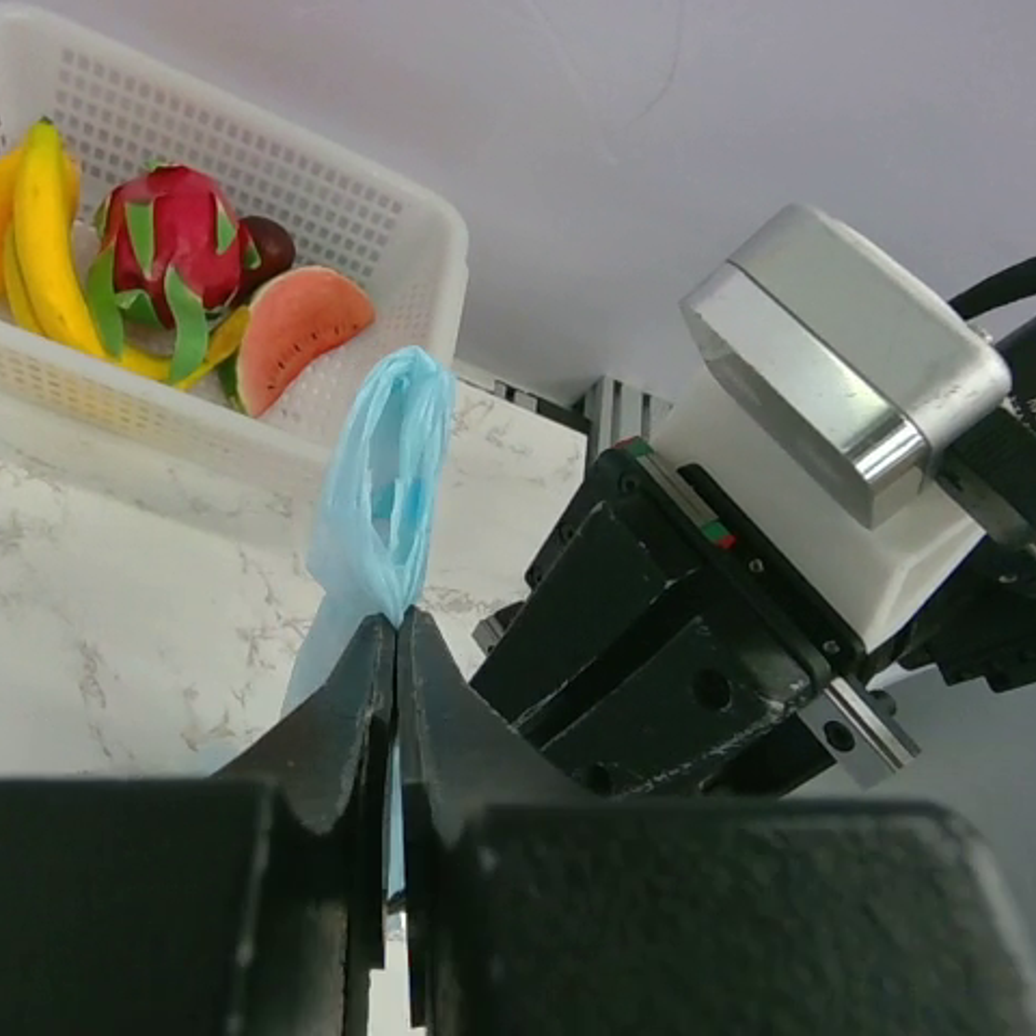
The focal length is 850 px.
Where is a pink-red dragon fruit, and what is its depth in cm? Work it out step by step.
Position in the image: (178, 249)
Opposite edges: (98, 231), (228, 304)
Span in pixels = √((228 - 98)² + (304 - 231)²) = 149 px
Real span ≈ 8.8 cm
Depth = focal length · real span / span in pixels = 850 · 8.8 / 149 = 50.2 cm
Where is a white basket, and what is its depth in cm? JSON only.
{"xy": [9, 65], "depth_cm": 54.9}
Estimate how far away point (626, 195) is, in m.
0.591
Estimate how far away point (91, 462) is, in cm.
52.6
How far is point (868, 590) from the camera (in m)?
0.154
